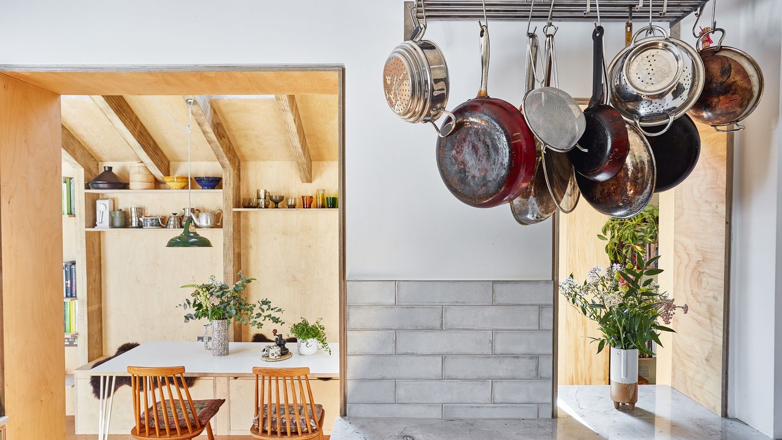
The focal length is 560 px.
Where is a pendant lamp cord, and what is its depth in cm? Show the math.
Position in the image: (187, 132)
Opposite edges: (186, 99), (190, 214)
Apparent size = √((190 − 186)² + (214 − 99)²) = 115 px
True size ≈ 81.5 cm
Distance = focal length × true size ÷ apparent size = 560 × 81.5 ÷ 115 = 396.9 cm
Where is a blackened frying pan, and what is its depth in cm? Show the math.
Position in the image: (600, 128)
Opposite edges: (599, 25), (600, 181)
Apparent size = √((600 − 599)² + (181 − 25)²) = 156 px
True size ≈ 41.2 cm
Distance = focal length × true size ÷ apparent size = 560 × 41.2 ÷ 156 = 147.9 cm
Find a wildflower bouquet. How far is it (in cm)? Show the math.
Position in the image: (623, 304)
Opposite edges: (561, 282), (673, 330)
Apparent size = √((673 − 561)² + (330 − 282)²) = 122 px
True size ≈ 41.4 cm
Distance = focal length × true size ÷ apparent size = 560 × 41.4 ÷ 122 = 190.0 cm
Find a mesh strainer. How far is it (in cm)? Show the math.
Position in the image: (553, 108)
Opposite edges: (547, 33), (561, 150)
Apparent size = √((561 − 547)² + (150 − 33)²) = 118 px
True size ≈ 30.9 cm
Distance = focal length × true size ÷ apparent size = 560 × 30.9 ÷ 118 = 146.6 cm
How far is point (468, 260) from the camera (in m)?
1.899
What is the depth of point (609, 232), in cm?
319.2
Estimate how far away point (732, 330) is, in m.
1.822
